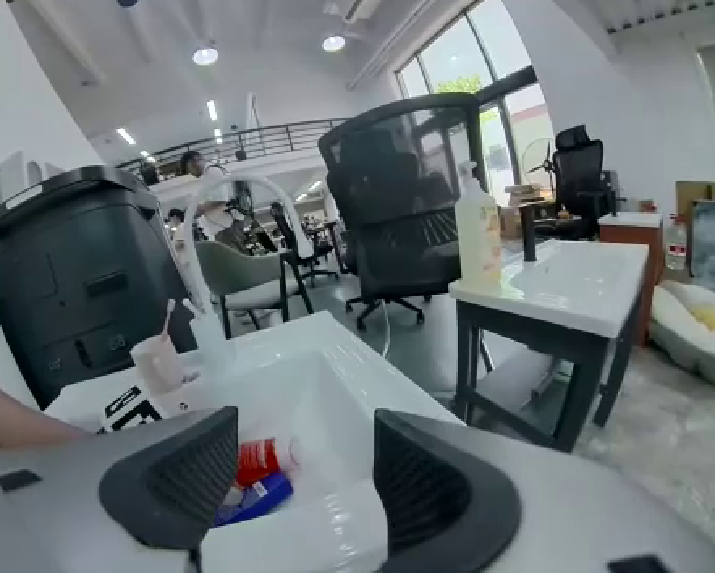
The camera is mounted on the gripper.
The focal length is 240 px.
Which is closer to where the photo was taken from, the toothbrush at column 170, row 308 or the spot at column 363, row 488?
A) the toothbrush at column 170, row 308
B) the spot at column 363, row 488
B)
which of the spot at column 324, row 151 and the spot at column 207, row 316 does the camera see from farther away
A) the spot at column 207, row 316
B) the spot at column 324, row 151
B)
what is distance of the spot at column 227, row 274 to the camera
A) 314.0 cm
B) 174.6 cm
C) 97.1 cm
C)
The spot at column 259, row 183 closer than the spot at column 505, row 135?
A) Yes
B) No
A)
Can you tell how far the spot at column 492, row 115 is from the camera?
A) 378.4 cm
B) 532.3 cm
A)
